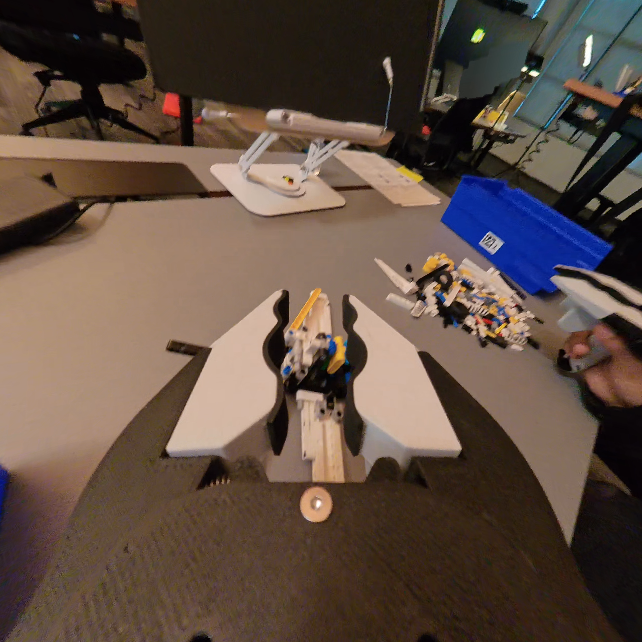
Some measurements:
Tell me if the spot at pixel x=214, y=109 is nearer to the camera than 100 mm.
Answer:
no
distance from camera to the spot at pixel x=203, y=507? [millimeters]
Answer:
50 mm
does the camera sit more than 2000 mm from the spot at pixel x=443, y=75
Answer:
yes
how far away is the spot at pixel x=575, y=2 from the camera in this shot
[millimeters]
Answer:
4425 mm
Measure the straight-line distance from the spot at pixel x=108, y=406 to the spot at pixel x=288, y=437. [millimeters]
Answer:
137 mm
